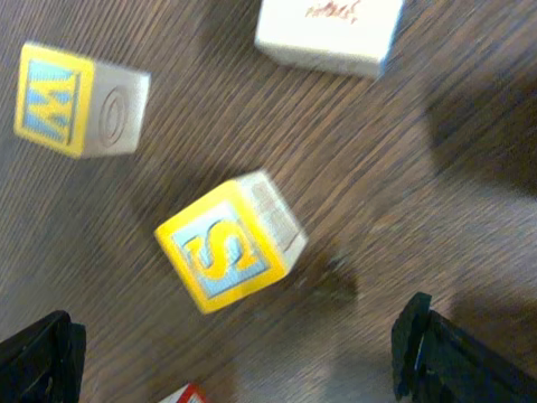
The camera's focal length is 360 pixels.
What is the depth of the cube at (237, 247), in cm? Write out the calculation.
True size: about 3.0 cm
Opposite edges: (206, 195), (262, 288)
Apparent size = sqrt((262 - 206)^2 + (288 - 195)^2) = 109 px
Depth = focal length * true size / apparent size = 360 * 3.0 / 109 = 9.9 cm
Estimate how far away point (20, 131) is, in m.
0.12
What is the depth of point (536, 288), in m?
0.10
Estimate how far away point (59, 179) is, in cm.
16.4
